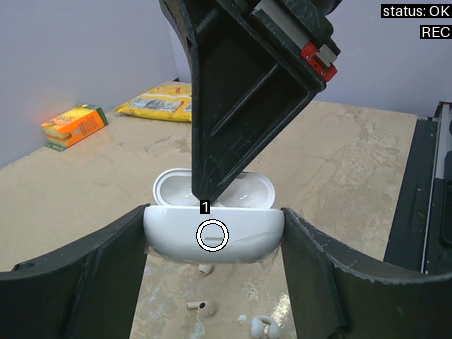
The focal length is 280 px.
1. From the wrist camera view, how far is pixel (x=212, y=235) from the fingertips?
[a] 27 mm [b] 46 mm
[a] 27 mm
